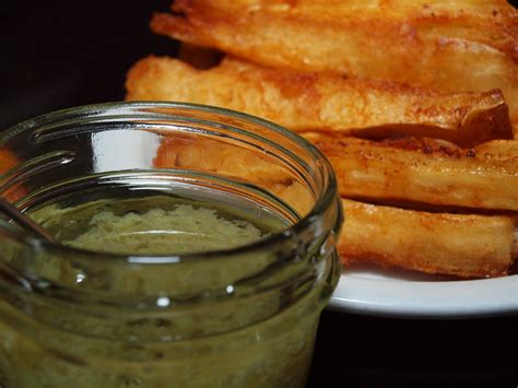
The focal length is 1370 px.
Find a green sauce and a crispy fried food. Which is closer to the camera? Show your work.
Green sauce: pixel (155, 224), depth ≈ 26.9 cm
Crispy fried food: pixel (326, 100), depth ≈ 34.1 cm
Compare the depths: 26.9 < 34.1
Closer: green sauce
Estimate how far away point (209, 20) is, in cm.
36.6
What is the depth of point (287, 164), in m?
0.264
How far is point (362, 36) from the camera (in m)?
0.354
